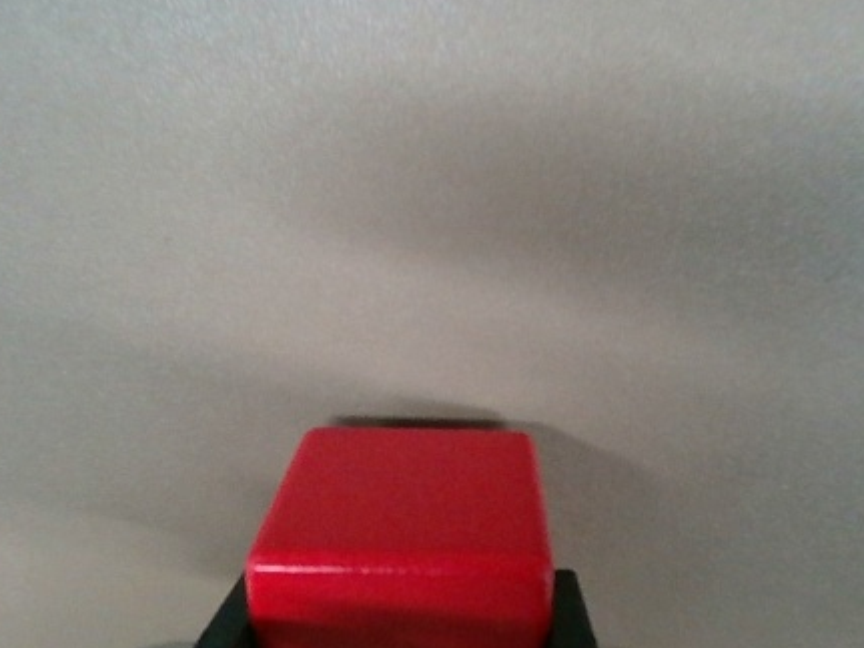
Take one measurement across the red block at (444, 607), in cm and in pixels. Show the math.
True span ≈ 4.8 cm
Opposite edges: (249, 607), (550, 607)
Span in the image = 550 − 249 = 301 px
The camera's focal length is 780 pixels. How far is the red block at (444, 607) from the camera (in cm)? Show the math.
Depth = focal length × true span ÷ span in the image = 780 × 4.8 ÷ 301 = 12.4 cm
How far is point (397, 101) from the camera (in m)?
0.153
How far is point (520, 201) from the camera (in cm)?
15.8
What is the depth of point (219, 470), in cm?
18.3
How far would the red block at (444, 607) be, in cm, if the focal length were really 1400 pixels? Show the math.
Depth = focal length × true span ÷ span in the image = 1400 × 4.8 ÷ 301 = 22.3 cm
